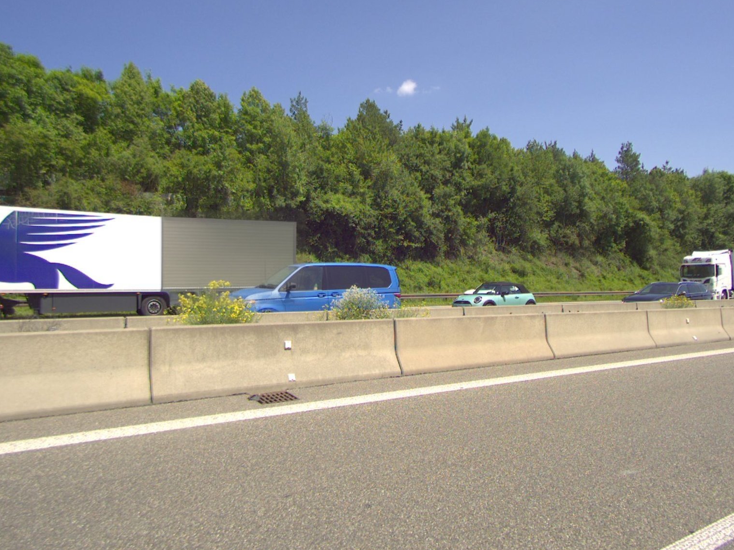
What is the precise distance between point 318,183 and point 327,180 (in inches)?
36.5

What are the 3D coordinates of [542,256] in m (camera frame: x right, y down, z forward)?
(19.52, -2.05, 54.03)

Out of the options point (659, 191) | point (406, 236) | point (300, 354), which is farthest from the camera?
point (659, 191)

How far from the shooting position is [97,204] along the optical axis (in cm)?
2909

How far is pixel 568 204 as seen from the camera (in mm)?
53961

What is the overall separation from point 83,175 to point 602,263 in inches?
2142

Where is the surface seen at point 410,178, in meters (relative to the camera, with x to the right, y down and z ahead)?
(3.77, -8.08, 41.71)

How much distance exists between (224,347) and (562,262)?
178ft

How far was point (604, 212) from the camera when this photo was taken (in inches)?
2246

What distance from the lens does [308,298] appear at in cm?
1135

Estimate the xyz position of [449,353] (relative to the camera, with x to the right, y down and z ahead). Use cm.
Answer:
(133, 123, 779)

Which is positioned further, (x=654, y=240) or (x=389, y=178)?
(x=654, y=240)

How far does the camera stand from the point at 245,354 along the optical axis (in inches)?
240

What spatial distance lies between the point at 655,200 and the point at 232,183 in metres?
59.7

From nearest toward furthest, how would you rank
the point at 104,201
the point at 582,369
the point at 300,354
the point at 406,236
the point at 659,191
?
the point at 300,354, the point at 582,369, the point at 104,201, the point at 406,236, the point at 659,191

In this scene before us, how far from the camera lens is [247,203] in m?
37.6

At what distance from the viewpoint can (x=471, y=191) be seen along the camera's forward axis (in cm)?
5029

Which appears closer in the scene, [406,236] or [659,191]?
[406,236]

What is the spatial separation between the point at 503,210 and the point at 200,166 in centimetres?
3251

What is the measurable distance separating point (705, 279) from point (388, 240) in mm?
24703

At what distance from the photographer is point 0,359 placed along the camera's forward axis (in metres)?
4.73

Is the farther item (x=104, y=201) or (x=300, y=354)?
(x=104, y=201)

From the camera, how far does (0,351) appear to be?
470 centimetres
